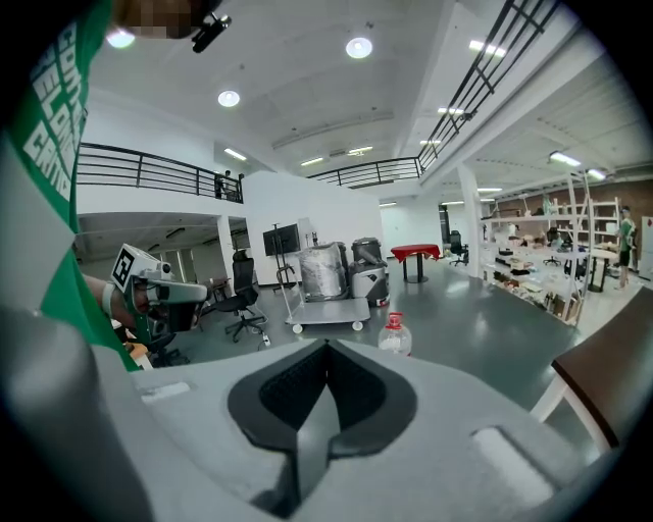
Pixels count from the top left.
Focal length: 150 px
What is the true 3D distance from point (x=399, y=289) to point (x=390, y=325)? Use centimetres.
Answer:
207.8 cm
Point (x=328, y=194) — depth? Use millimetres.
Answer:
3761 mm
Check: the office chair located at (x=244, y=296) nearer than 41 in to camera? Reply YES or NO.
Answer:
NO
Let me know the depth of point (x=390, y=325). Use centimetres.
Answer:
100.3 cm
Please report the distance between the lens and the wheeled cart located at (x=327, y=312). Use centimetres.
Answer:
200.4 cm
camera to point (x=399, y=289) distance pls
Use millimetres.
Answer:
2828 mm
